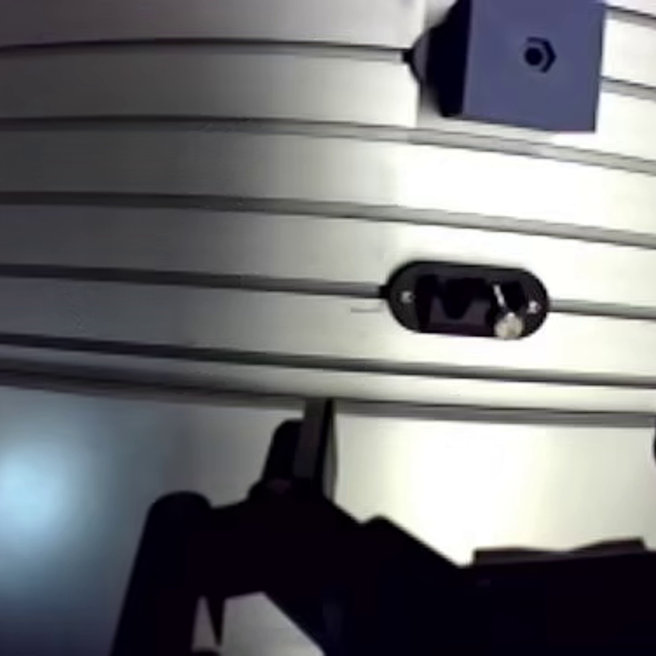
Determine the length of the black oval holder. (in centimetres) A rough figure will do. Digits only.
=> 11
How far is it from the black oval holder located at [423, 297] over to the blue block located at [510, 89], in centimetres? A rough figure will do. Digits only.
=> 14
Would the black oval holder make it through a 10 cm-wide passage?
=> Yes.
